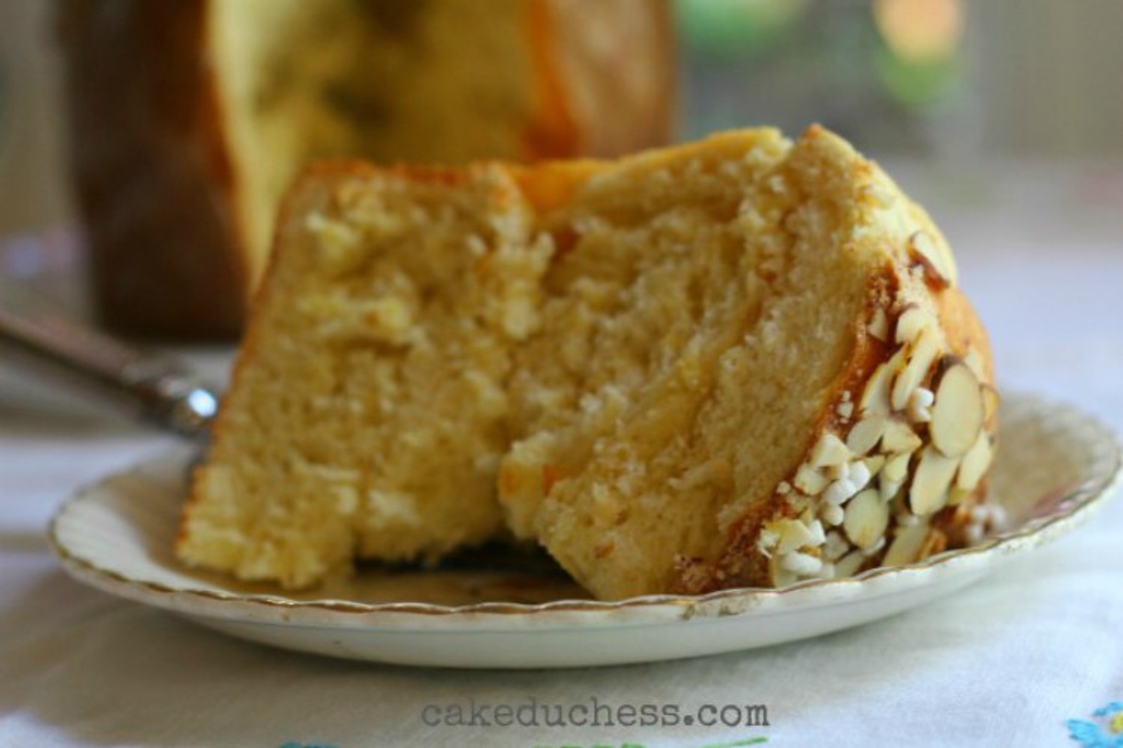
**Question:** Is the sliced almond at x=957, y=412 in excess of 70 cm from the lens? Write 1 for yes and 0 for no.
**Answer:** 0

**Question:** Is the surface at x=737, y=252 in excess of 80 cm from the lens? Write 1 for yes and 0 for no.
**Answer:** 0

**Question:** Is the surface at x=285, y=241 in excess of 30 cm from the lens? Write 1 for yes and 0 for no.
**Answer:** 1

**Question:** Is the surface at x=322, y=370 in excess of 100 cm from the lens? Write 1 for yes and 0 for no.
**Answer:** 0

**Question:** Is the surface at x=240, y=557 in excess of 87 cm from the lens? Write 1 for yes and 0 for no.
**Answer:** 0

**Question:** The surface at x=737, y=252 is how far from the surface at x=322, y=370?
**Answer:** It's about 9.5 cm.

